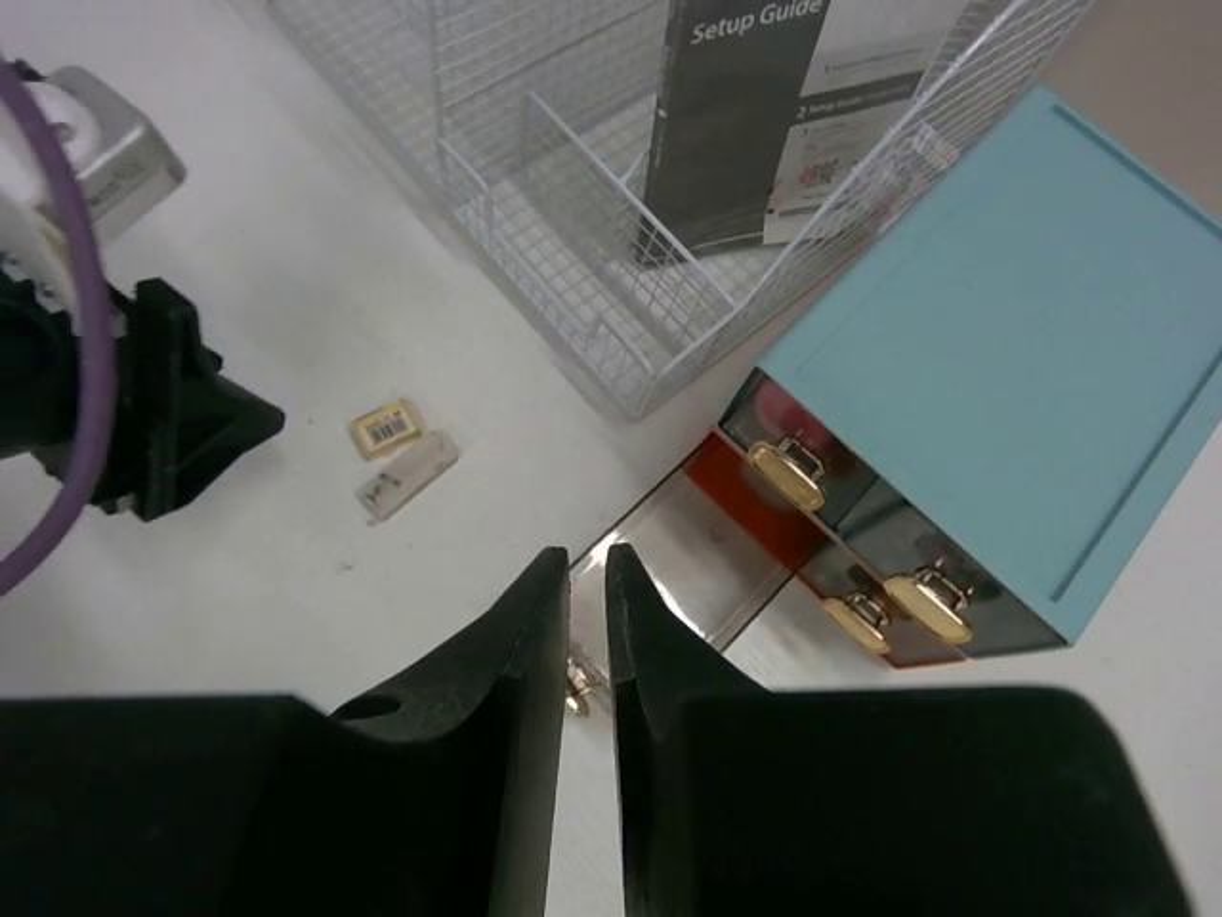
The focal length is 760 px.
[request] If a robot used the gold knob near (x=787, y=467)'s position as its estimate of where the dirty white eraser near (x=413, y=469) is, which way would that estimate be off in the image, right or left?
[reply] right
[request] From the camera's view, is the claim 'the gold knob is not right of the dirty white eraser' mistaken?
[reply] yes
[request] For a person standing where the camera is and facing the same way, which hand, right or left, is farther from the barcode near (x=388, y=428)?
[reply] right
